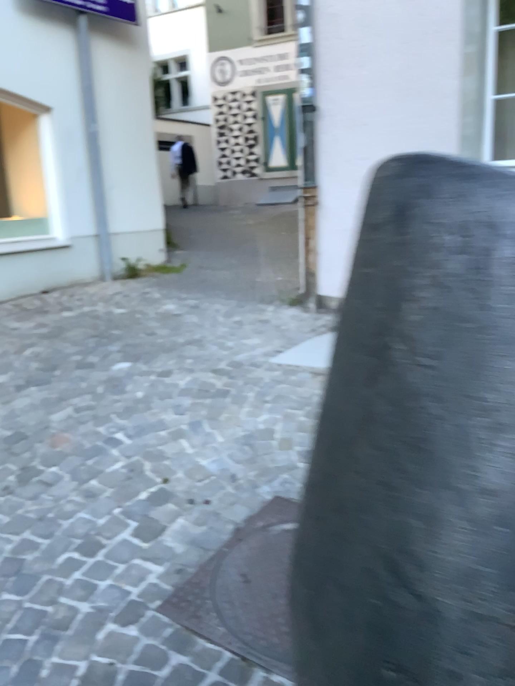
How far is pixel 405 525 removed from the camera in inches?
24.3

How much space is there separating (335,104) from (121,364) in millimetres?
2343

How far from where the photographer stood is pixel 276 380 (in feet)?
9.84

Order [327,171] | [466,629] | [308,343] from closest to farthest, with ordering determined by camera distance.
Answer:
[466,629]
[308,343]
[327,171]

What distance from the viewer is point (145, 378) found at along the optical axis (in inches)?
121

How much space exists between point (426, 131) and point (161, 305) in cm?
230

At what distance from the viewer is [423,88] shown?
145 inches

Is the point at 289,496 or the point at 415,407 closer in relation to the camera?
the point at 415,407

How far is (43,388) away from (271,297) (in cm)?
216

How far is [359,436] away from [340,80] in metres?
3.81

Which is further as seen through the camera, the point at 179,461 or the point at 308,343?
the point at 308,343

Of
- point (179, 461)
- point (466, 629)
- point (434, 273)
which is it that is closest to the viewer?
point (466, 629)

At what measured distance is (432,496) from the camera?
1.97ft

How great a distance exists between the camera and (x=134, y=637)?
1515 millimetres

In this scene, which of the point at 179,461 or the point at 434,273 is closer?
the point at 434,273

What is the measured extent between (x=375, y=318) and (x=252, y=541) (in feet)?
4.60

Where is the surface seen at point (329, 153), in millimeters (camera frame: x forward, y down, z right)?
(4160, -1321, 532)

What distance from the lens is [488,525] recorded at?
0.56m

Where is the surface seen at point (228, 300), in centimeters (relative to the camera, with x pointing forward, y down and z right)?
(466, -29, -23)

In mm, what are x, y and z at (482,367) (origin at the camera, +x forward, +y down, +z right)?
(580, 32, 228)

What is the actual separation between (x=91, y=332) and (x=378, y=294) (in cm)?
343

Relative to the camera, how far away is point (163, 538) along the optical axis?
6.22 feet

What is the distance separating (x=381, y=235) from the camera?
680 millimetres
